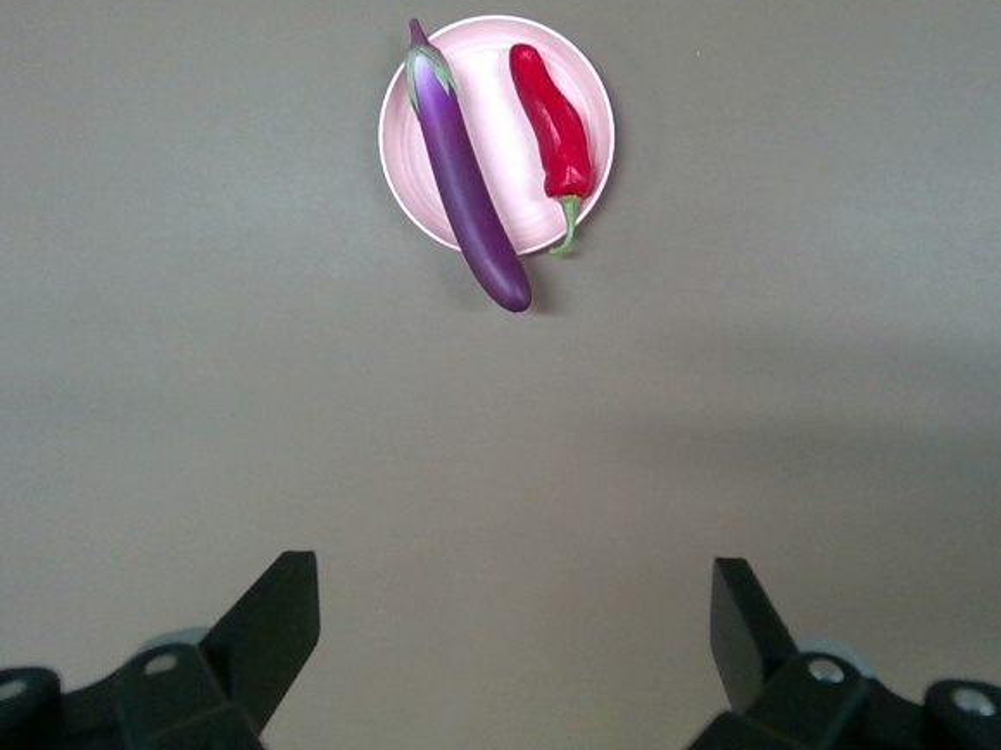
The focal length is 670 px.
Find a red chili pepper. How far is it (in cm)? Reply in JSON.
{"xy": [553, 133], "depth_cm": 54.3}
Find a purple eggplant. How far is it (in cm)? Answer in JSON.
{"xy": [463, 181], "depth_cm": 53.3}
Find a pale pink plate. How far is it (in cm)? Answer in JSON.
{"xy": [584, 75], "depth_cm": 55.5}
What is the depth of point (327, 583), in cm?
63.7
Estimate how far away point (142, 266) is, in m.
0.607
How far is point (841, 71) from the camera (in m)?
0.571
